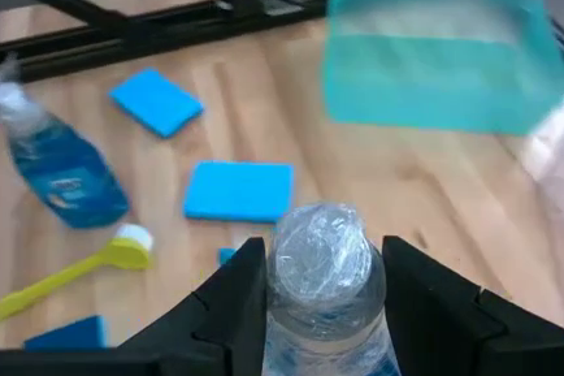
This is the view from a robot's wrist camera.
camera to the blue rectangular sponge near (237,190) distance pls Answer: The depth is 16.9 in.
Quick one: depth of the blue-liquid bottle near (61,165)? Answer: Close to 13.8 in.
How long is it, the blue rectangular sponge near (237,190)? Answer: Somewhere around 4.2 in.
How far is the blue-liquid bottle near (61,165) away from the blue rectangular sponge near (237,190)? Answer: Estimated: 6.2 in.
